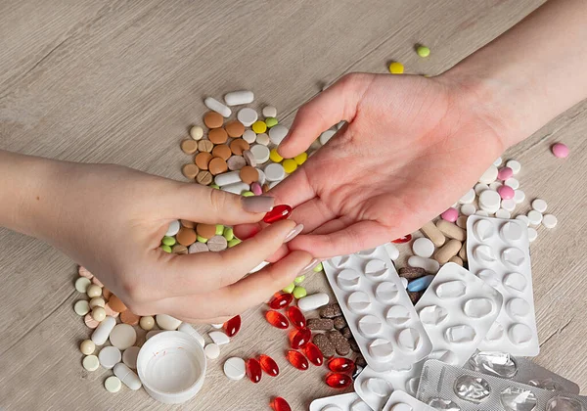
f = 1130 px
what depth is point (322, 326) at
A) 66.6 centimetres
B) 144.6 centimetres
A

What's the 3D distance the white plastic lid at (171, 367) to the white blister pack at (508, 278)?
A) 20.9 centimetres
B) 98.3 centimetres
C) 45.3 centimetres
A

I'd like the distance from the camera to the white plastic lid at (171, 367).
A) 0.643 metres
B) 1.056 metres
A

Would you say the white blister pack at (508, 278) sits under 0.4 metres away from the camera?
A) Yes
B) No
B

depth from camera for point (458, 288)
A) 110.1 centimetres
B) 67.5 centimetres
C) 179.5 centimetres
B

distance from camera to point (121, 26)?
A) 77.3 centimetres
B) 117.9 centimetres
A

